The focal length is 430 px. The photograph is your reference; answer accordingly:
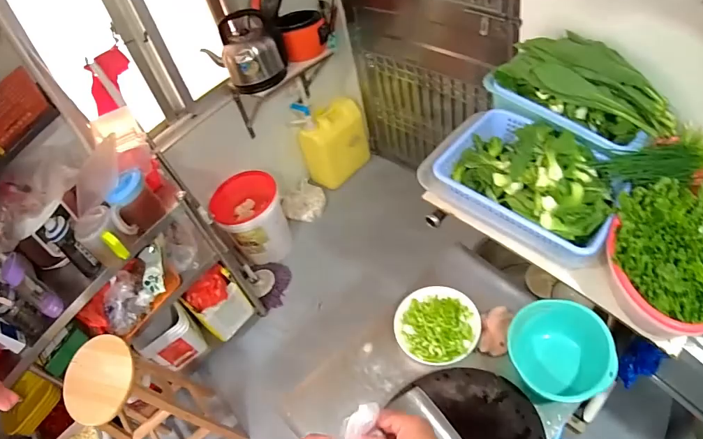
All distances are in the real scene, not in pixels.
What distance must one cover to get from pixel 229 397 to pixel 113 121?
47.06 inches

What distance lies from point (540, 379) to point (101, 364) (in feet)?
3.694

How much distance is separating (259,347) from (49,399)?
0.993m

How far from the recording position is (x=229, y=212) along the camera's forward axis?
6.257ft

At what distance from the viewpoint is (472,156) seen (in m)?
1.002

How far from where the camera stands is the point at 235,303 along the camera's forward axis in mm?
1615

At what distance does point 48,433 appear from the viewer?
136.1cm

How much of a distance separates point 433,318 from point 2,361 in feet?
4.630

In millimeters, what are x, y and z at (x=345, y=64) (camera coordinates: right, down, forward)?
(-29, -810, 2128)

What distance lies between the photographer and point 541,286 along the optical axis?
1.709m

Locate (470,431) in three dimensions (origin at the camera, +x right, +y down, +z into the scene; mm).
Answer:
(236, 402, 737)

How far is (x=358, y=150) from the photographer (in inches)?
87.25

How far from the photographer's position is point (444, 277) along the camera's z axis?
3.524ft

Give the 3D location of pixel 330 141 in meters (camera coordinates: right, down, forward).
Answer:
(-0.098, -0.376, 2.029)

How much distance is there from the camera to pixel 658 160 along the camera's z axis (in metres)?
0.816

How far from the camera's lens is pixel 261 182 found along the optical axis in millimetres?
1855
